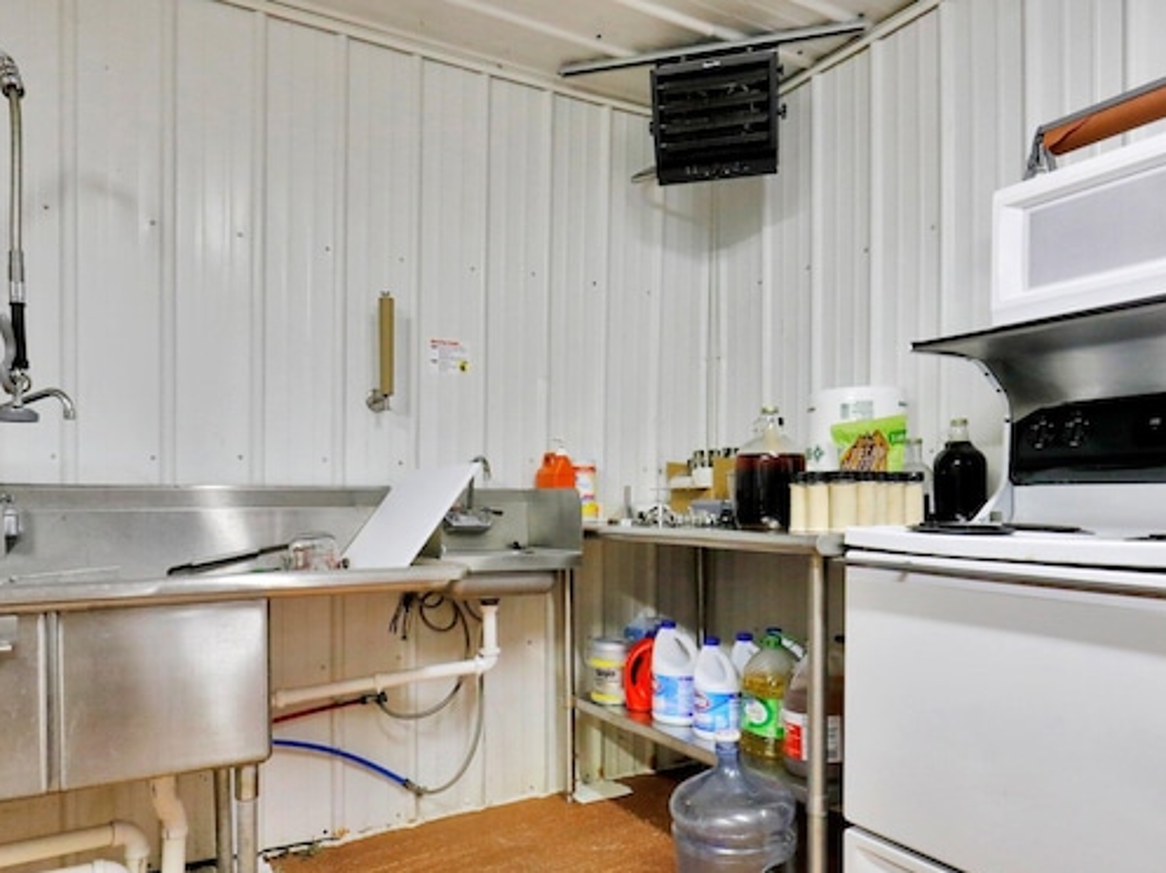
Q: Which is at a greater distance from the camera, the white plastic jug at pixel (672, 674) or the five gallon water jug at pixel (737, 871)?
A: It would be the white plastic jug.
Q: The cooking oil bottle at pixel (765, 698), length end to end? Give it in metres.
A: It comes to about 0.30 m.
Q: how long is the white plastic jug at pixel (672, 674) actually, not in the image
Give it in metres.
A: Probably 0.26 m.
